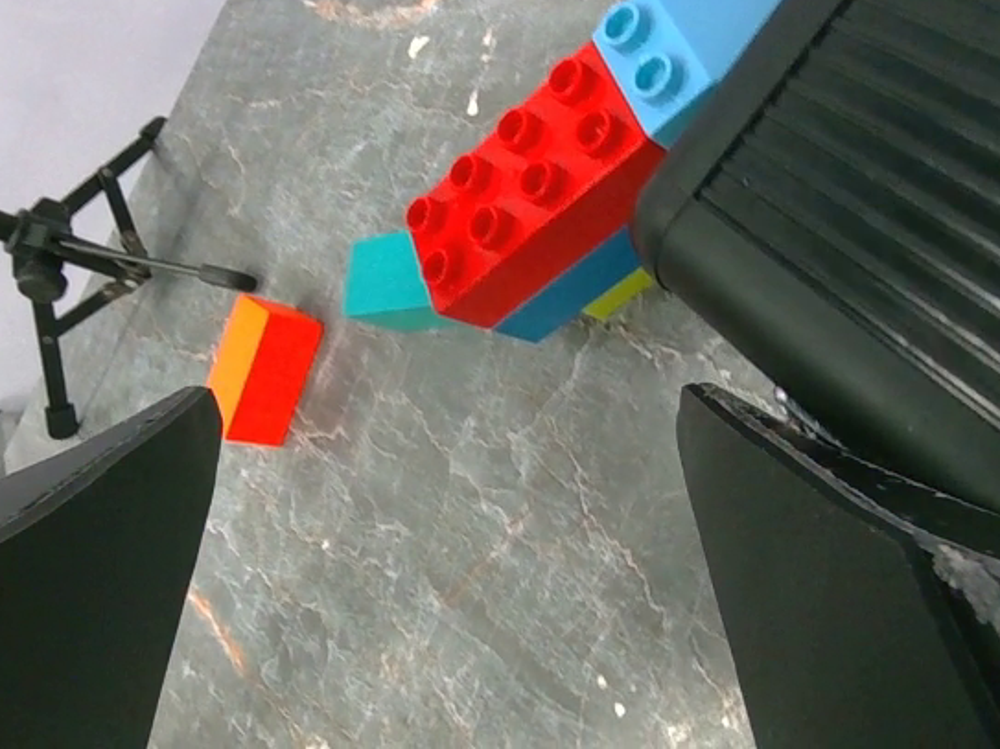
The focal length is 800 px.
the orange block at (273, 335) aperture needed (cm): 3.4
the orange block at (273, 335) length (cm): 5.2
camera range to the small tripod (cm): 37.0
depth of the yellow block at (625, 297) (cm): 20.6
